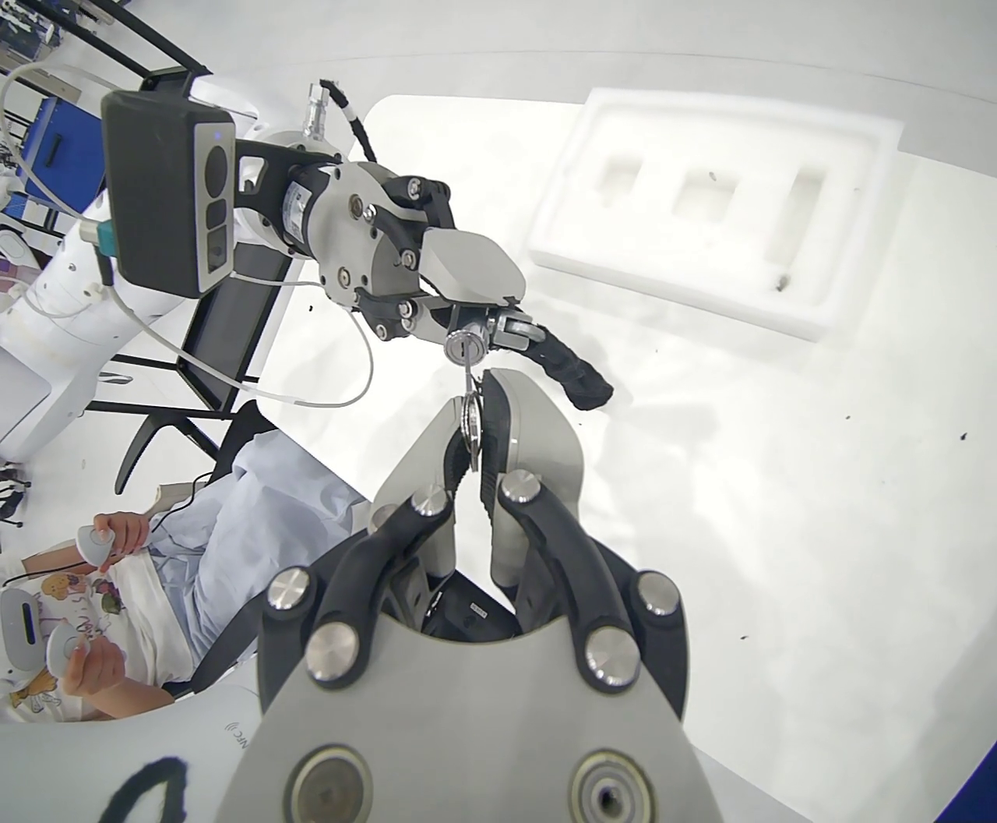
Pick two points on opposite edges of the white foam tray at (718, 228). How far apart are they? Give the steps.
Physical size ~ 30.8 cm
Opposite edges: (565, 152), (864, 234)
Size in pixels = sqrt((864 - 565)**2 + (234 - 152)**2) = 310 px
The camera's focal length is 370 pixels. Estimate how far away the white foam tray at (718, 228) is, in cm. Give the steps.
Depth = focal length * physical size / size in pixels = 370 * 30.8 / 310 = 36.8 cm
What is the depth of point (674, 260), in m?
0.369
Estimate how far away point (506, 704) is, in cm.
5.3
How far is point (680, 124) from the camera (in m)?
0.375
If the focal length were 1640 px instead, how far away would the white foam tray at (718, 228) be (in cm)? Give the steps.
Depth = focal length * physical size / size in pixels = 1640 * 30.8 / 310 = 162.9 cm
